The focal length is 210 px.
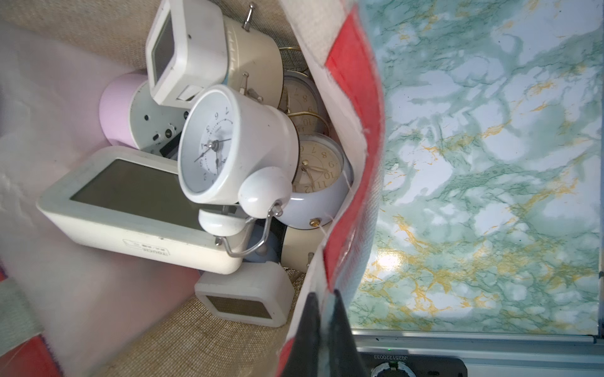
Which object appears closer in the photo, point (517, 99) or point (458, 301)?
point (517, 99)

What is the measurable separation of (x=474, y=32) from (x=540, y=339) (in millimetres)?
389

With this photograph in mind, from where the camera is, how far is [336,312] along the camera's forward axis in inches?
3.00

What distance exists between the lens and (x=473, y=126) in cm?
27.2

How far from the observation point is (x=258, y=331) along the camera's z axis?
20.1 cm

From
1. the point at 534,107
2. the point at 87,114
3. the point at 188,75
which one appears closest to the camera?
the point at 188,75

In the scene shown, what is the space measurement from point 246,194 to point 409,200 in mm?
243

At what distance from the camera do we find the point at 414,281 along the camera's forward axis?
0.986 ft

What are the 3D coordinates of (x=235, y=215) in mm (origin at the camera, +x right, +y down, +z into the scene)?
(-53, 20, 151)

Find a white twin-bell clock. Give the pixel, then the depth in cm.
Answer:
(228, 143), 13.0 cm

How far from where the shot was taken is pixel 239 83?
165 mm

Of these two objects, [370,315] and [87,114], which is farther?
[370,315]

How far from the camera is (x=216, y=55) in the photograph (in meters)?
0.15

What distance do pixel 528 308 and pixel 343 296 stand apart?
35.9 cm

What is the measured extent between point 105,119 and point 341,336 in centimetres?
24.7

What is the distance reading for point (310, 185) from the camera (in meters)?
0.18

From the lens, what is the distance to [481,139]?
27.2 cm

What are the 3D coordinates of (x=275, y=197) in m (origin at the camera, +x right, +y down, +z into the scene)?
(-0.021, 0.007, 0.129)
